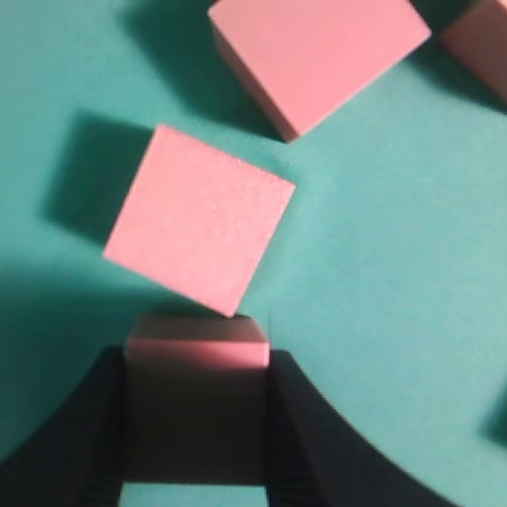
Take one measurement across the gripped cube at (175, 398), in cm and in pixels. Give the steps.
Physical span ≈ 2.9 cm
Edges: (127, 398), (265, 400)
Span in the image = √((265 - 127)² + (400 - 398)²) = 138 px
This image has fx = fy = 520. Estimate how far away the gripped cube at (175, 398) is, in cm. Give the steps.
Distance = focal length · physical span / span in the image = 520 · 2.9 / 138 = 10.9 cm
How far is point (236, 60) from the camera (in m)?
0.11
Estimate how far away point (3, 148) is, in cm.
13.6
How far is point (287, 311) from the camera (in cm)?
13.5
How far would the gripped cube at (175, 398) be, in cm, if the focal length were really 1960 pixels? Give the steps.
Distance = focal length · physical span / span in the image = 1960 · 2.9 / 138 = 41.2 cm
